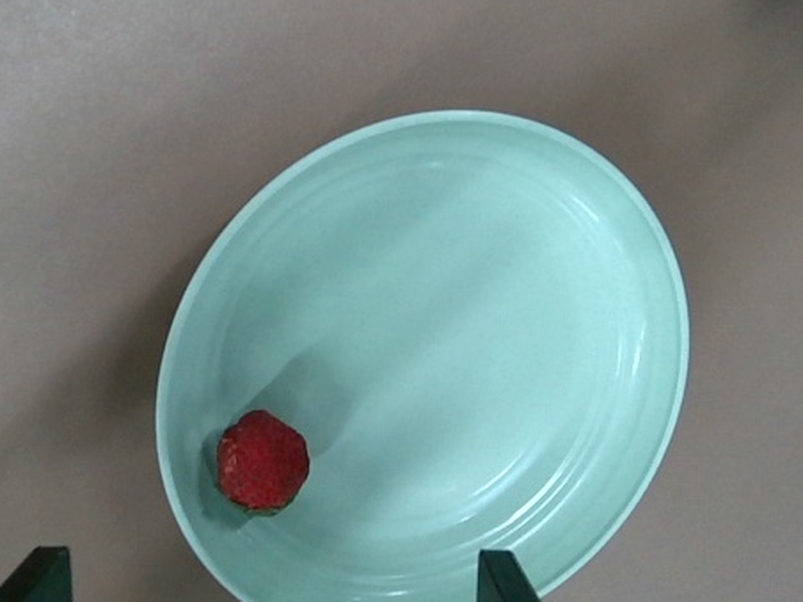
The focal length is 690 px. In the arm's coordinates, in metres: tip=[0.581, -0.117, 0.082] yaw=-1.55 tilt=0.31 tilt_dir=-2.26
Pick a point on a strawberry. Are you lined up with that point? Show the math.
Strawberry: pixel (262, 455)
Going straight down, the gripper lands at: (239, 434)
Error right in the image ≈ 0.007 m
Error up in the image ≈ -0.005 m
Image right, in the arm's axes = (cos(yaw), sin(yaw)) = (cos(-1.55), sin(-1.55)) = (0.021, -1.000)
Image up, in the arm's axes = (-sin(yaw), cos(yaw)) = (1.000, 0.021)
Move = error right × image right + error up × image up = 0.007 × (0.021, -1.000) + (-0.005) × (1.000, 0.021) = (-0.005, -0.007) m
New position = tip + move = (0.581, -0.117) + (-0.005, -0.007) = (0.576, -0.124) m
Distance to move = √((-0.005)² + (-0.007)²) = 0.009 m
Lined up (within 0.02 m)? 0.009 < 0.02, so yes
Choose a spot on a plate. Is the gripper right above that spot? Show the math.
Plate: pixel (450, 295)
Going straight down, the gripper lands at: (239, 434)
Error right in the image ≈ 0.082 m
Error up in the image ≈ 0.037 m
Image right, in the arm's axes = (cos(yaw), sin(yaw)) = (cos(-1.55), sin(-1.55)) = (0.021, -1.000)
Image up, in the arm's axes = (-sin(yaw), cos(yaw)) = (1.000, 0.021)
Move = error right × image right + error up × image up = 0.082 × (0.021, -1.000) + 0.037 × (1.000, 0.021) = (0.039, -0.081) m
New position = tip + move = (0.581, -0.117) + (0.039, -0.081) = (0.620, -0.198) m
Distance to move = √(0.039² + (-0.081)²) = 0.090 m
Lined up (within 0.02 m)? 0.090 ≥ 0.02, so no
